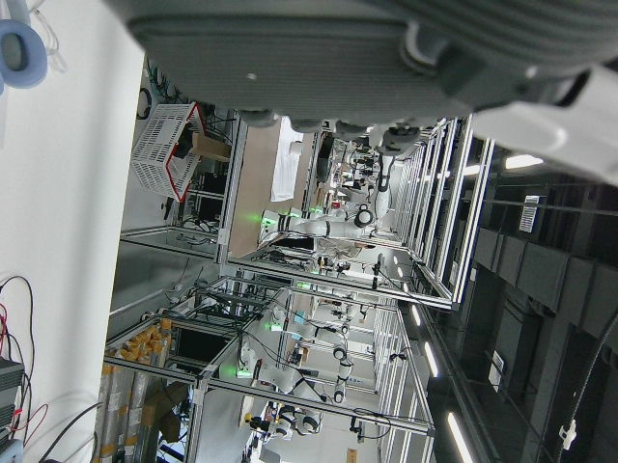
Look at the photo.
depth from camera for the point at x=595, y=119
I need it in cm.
About 9.9 centimetres from the camera.
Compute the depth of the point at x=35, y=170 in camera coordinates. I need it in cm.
Approximately 87.0 centimetres.
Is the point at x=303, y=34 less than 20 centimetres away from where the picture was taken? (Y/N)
Y
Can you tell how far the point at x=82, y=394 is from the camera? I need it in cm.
The depth is 102.8 centimetres.
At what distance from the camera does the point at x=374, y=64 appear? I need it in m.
About 0.095 metres from the camera.
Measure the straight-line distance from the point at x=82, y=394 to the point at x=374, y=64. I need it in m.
It comes to 1.156 metres.
